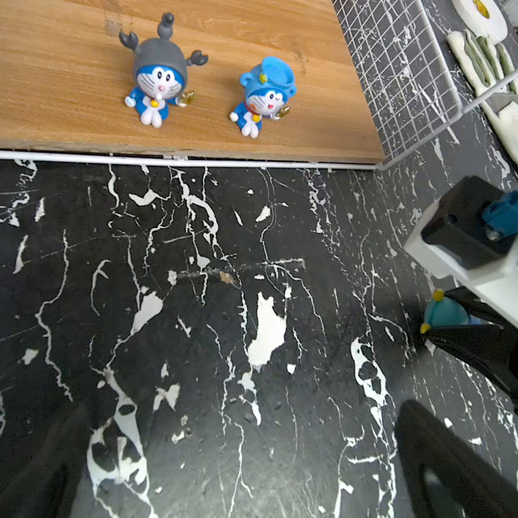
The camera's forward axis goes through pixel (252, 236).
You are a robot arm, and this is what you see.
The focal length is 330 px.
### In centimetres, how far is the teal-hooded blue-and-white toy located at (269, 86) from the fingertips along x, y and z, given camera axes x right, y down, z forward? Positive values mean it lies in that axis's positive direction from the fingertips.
(1.5, -13.2, 10.0)

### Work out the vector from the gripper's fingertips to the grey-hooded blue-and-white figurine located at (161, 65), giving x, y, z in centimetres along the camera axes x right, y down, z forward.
(-4.2, -13.1, 7.3)

